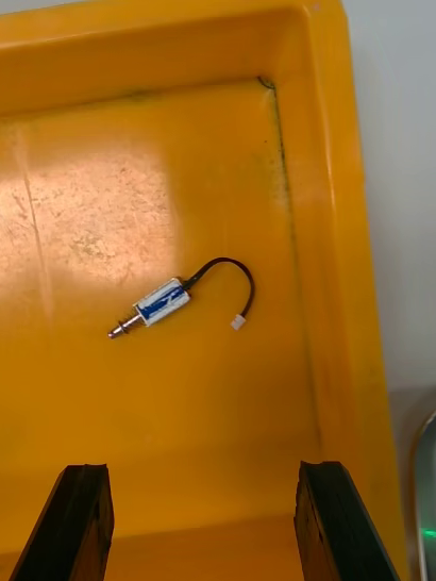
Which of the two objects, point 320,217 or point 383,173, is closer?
point 320,217

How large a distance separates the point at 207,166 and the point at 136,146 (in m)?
0.044

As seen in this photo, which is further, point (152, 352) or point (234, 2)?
point (152, 352)

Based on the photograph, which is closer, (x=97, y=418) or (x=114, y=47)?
(x=114, y=47)

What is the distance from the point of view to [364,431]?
0.639ft

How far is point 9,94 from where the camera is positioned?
212 mm

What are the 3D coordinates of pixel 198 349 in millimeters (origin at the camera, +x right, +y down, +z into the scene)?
(-12, 36, 256)

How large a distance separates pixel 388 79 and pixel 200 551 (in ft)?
0.988

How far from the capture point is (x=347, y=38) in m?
0.177

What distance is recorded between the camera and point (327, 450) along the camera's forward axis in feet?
0.851

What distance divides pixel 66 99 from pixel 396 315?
0.760 ft

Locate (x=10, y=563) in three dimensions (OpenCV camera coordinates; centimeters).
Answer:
(-13.2, 17.3, 26.3)

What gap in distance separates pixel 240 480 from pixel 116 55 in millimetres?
250

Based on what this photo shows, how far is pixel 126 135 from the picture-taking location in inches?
9.52

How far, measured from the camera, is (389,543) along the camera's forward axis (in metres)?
0.200

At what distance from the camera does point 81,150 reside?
24.2 cm

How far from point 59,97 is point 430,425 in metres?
0.274

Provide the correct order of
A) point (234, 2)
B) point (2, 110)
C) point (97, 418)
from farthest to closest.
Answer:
point (97, 418) > point (2, 110) > point (234, 2)

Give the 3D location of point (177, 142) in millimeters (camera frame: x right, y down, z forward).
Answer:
(-24, -87, 243)

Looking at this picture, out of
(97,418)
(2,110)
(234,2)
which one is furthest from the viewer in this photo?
(97,418)

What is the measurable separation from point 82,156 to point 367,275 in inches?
6.79

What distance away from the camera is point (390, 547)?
0.658 feet

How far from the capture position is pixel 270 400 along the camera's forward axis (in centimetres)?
26.1
